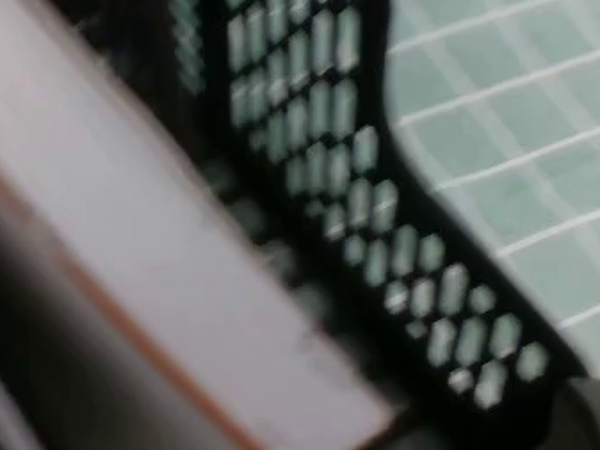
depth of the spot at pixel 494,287 403 millimeters
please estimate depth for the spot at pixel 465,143 553 millimeters
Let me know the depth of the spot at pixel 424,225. 418 millimeters
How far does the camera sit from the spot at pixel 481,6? 606 millimeters
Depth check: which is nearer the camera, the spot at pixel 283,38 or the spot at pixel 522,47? the spot at pixel 283,38
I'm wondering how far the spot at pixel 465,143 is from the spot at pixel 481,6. 98 millimeters
